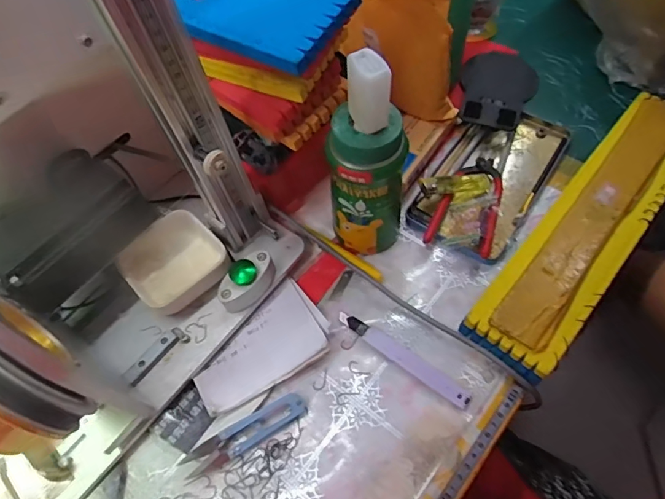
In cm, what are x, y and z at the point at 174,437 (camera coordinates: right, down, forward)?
(-12.7, 15.2, 39.0)

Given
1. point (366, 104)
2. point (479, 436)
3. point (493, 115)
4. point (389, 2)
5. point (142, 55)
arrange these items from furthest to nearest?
point (493, 115)
point (389, 2)
point (479, 436)
point (366, 104)
point (142, 55)

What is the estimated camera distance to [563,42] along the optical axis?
0.565 metres

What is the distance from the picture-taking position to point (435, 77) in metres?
0.460

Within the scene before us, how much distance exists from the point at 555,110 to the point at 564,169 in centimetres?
9.9

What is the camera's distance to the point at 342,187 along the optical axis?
392 mm

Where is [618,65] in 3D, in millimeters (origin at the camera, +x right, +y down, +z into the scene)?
(321, -207, 512)

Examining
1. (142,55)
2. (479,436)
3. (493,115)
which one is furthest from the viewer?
(493,115)

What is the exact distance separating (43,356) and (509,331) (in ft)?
1.070

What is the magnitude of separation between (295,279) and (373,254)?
7.9 centimetres

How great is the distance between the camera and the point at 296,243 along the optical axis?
0.458 m

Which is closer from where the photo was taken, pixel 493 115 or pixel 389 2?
pixel 389 2

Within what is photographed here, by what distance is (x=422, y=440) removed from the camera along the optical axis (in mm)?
375

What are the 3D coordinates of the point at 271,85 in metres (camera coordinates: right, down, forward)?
(-0.047, -0.127, 0.371)

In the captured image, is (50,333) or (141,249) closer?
(50,333)

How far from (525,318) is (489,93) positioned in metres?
0.279

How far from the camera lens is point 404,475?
0.362 m

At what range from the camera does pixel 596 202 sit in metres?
0.430

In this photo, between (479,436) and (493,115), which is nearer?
(479,436)

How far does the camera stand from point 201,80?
12.77 inches

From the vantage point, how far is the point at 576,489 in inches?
17.13

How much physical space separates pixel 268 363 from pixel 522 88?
0.405 m

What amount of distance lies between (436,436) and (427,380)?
0.146 ft
